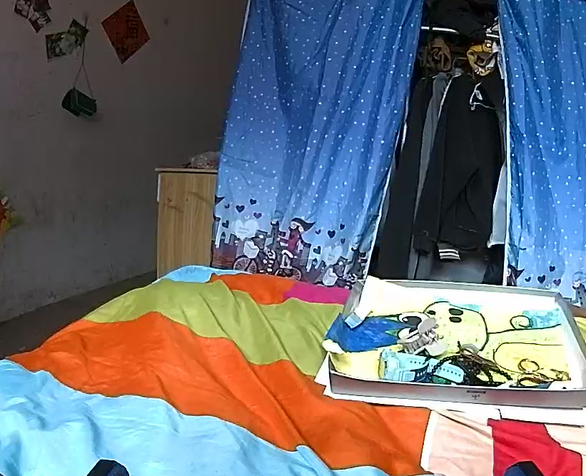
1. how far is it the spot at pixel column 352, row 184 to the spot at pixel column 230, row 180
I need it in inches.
17.1 in.
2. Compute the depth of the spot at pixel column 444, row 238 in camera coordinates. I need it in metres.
1.400 m.
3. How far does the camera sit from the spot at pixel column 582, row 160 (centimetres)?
115.6 cm.
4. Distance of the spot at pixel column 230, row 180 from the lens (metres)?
1.537 m.
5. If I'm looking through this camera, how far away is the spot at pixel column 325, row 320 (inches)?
28.0 in.
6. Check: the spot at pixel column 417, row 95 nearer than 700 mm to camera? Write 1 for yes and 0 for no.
0
